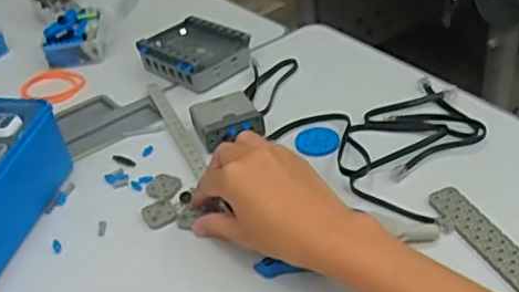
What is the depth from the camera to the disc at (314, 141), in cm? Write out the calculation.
Edge pixels: (294, 141), (339, 141)
Physical size across the view ≈ 4.1 cm
Size in pixels = 339 - 294 = 45 px
Focal length ≈ 650 px
Depth = focal length · physical size / size in pixels = 650 · 4.1 / 45 = 59.2 cm
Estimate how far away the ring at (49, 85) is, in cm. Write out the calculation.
Edge pixels: (20, 93), (85, 80)
Physical size across the view ≈ 7.2 cm
Size in pixels = √((85 - 20)² + (93 - 80)²) = 66 px
Depth = focal length · physical size / size in pixels = 650 · 7.2 / 66 = 70.9 cm
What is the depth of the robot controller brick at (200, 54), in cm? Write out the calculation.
Edge pixels: (136, 47), (250, 47)
Physical size across the view ≈ 12.1 cm
Size in pixels = 250 - 136 = 114 px
Depth = focal length · physical size / size in pixels = 650 · 12.1 / 114 = 69.0 cm
